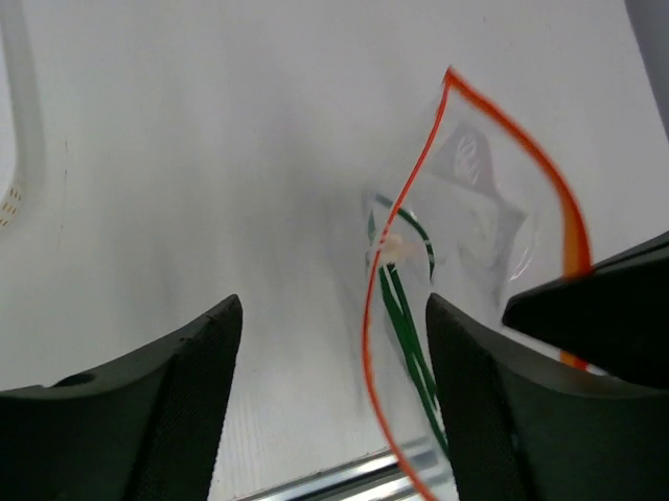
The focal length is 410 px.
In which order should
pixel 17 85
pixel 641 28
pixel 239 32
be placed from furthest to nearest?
pixel 641 28 → pixel 239 32 → pixel 17 85

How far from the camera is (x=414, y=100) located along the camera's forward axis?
18.67 inches

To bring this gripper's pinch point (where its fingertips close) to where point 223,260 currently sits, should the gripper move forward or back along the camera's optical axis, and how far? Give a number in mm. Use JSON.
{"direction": "forward", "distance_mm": 229}

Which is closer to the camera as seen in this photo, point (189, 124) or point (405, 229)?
point (189, 124)

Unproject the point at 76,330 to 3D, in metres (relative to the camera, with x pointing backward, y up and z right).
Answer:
(-0.334, -0.063, -0.215)

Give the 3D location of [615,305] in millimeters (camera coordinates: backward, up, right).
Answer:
(-163, -21, 112)

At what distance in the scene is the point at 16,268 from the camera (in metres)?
0.33

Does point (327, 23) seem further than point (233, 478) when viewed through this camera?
Yes

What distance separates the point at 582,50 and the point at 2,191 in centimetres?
71.0

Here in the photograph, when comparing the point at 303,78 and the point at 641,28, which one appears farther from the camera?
the point at 641,28

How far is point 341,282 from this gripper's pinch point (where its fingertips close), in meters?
0.26

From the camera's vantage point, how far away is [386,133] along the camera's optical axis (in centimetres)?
45.5

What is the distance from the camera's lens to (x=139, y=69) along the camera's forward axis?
38.4cm

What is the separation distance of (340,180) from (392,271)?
111 millimetres

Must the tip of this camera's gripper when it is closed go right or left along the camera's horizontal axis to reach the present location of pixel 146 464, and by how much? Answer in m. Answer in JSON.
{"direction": "left", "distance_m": 0.033}

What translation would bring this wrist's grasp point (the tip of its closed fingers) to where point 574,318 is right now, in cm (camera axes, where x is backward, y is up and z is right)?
(-2.3, -1.0, 10.2)

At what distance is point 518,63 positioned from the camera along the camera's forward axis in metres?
0.54

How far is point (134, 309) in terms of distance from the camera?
349 millimetres

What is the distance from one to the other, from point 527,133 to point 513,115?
0.03 meters

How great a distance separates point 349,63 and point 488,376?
0.44 metres

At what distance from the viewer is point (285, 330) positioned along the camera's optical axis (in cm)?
38.5

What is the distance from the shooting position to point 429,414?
0.41 metres

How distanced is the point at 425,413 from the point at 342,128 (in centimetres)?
31.1

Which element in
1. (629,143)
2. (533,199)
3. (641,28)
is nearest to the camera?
(533,199)

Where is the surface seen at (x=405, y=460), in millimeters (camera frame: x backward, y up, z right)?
(-398, -203, 66)

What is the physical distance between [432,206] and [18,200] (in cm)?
38.1

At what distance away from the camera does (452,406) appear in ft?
0.37
